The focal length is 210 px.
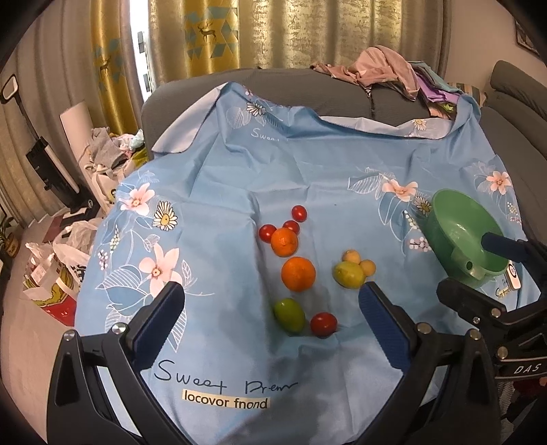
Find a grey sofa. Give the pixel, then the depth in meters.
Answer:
[291, 82], 0.537 meters

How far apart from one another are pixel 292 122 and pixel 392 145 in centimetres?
33.8

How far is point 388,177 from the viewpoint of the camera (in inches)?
16.88

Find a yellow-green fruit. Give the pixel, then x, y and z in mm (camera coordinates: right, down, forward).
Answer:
[349, 274], at (99, 67, 259)

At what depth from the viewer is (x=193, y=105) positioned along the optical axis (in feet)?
1.628

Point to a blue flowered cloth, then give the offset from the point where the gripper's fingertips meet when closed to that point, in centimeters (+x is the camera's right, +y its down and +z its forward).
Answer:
[239, 171], offset (-7.7, -15.1, 32.7)

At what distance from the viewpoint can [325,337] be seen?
20.8cm

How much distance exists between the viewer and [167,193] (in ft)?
1.257

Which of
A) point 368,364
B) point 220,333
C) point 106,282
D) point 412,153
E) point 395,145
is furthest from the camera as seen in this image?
point 395,145

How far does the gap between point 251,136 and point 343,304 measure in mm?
496

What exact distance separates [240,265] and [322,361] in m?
0.167

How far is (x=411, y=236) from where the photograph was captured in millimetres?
299

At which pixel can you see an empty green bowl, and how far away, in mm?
(444, 219), 331 mm

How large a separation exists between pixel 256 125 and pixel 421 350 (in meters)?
0.621

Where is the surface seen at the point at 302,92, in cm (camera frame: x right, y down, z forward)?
(8.5, -39.6, 54.4)

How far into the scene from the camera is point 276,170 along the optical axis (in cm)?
40.8

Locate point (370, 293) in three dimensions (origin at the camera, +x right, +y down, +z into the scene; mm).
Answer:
(49, 35, 95)

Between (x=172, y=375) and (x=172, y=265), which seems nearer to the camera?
(x=172, y=375)

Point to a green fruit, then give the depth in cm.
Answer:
(289, 315), 22.5 cm

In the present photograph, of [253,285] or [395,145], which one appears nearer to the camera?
[253,285]

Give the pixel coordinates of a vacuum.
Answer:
(44, 157)

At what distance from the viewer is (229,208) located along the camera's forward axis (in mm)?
347

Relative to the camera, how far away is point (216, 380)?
185 mm
